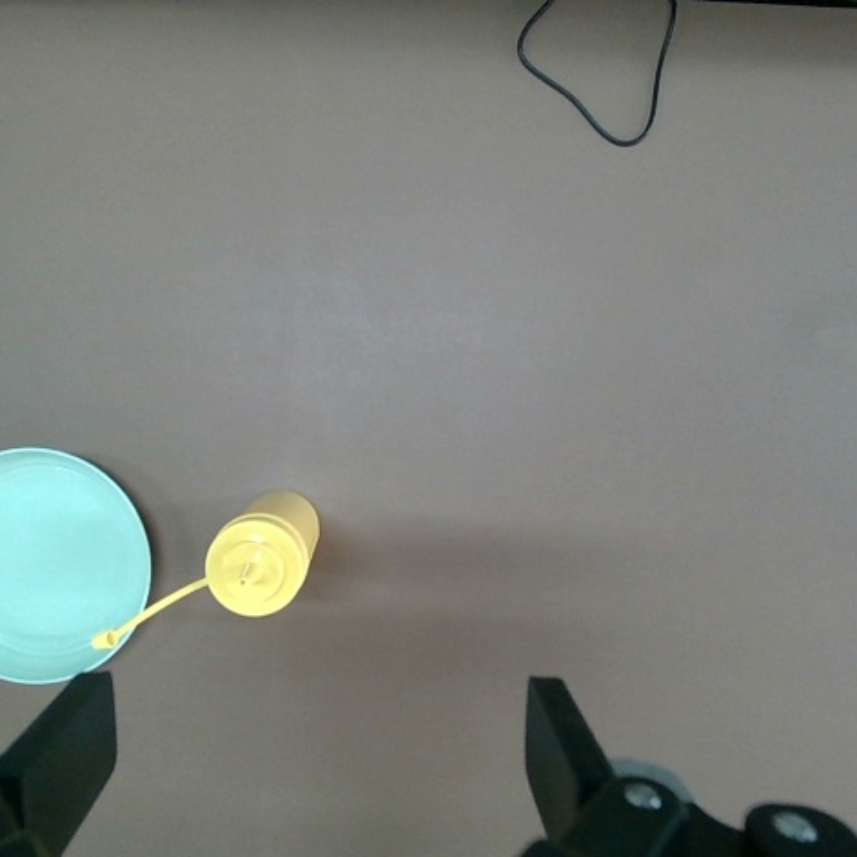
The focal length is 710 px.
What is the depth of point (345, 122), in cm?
58.9
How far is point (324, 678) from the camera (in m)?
0.61
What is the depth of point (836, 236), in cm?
58.8
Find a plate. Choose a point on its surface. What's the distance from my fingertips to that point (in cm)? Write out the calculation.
Where the fingertips would meet: pixel (326, 694), depth ~ 16.4 cm
Plate: pixel (31, 543), depth ~ 59.9 cm
Ahead = object depth - fingertip depth = 59.9 - 16.4 = 43.5 cm
Right of the fingertips ~ -28.2 cm
Down from the fingertips ~ 3.0 cm
Total distance = sqrt(ahead**2 + right**2 + down**2) = sqrt(43.5**2 + (-28.2)**2 + 3.0**2) = 51.9 cm
